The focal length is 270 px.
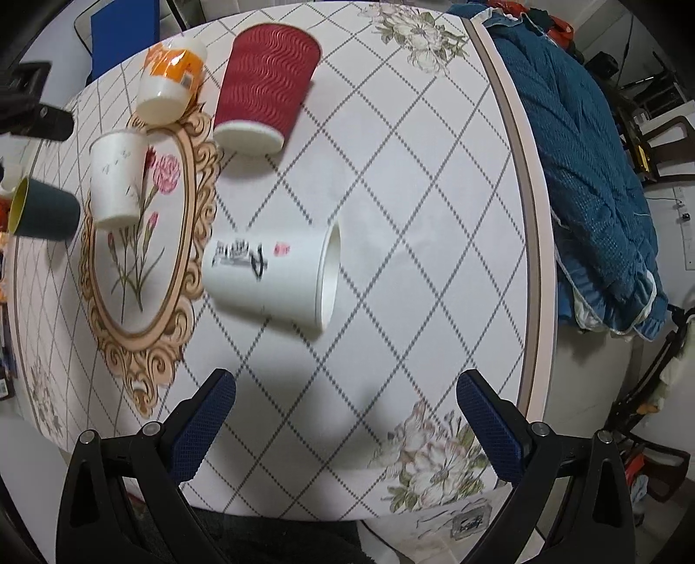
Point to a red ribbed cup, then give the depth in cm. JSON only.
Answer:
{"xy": [266, 86], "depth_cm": 15.3}

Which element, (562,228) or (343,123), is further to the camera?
(562,228)

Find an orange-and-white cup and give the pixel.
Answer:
(172, 82)

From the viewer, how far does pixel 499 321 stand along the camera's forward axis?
0.751ft

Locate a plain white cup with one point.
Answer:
(116, 181)

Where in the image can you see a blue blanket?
(587, 174)

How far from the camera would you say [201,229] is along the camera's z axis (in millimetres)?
216

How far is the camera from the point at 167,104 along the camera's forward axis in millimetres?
169

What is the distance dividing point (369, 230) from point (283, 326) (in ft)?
0.35

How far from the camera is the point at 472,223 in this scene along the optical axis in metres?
0.23

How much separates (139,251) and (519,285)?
1.274 feet

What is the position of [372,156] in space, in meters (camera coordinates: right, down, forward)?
(0.024, -0.126, 0.220)

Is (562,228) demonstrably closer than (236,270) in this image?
No

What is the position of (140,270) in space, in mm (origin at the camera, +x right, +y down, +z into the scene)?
(-208, -25, 214)

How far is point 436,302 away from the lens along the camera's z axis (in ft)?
0.74

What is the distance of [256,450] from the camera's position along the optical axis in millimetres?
223

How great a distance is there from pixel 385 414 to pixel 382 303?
10.3 cm

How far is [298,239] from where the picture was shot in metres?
0.16

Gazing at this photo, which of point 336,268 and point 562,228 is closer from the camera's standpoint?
point 336,268

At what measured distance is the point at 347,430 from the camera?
22.6 cm

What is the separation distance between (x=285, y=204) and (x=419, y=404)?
0.22 meters
